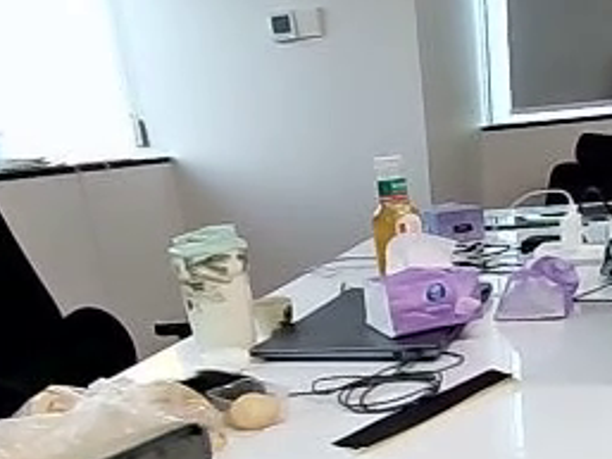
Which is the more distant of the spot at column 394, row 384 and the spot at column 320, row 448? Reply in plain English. The spot at column 394, row 384 lies farther out.
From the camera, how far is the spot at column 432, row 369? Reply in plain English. About 0.733 metres from the camera.
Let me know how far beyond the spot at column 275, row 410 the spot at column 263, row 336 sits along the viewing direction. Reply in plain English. Around 0.258 metres, I think.
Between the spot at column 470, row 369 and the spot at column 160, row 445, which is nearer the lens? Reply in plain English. Going with the spot at column 160, row 445.
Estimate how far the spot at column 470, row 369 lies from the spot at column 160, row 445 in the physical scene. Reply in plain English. They're about 0.667 metres apart.
